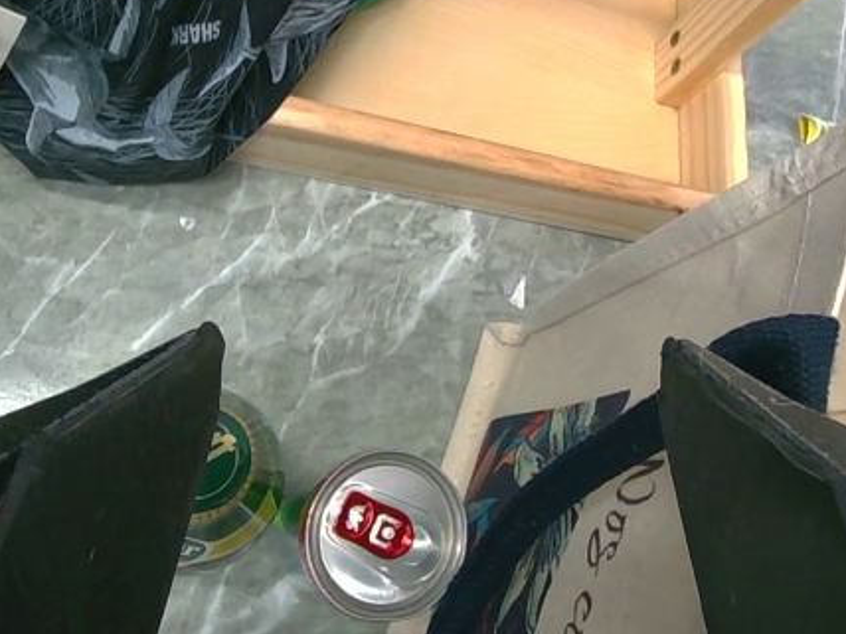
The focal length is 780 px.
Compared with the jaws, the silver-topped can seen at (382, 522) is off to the left.
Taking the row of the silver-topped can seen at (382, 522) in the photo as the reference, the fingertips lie above it.
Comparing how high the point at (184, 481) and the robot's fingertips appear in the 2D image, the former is lower.
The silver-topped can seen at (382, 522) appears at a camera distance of 240 millimetres.
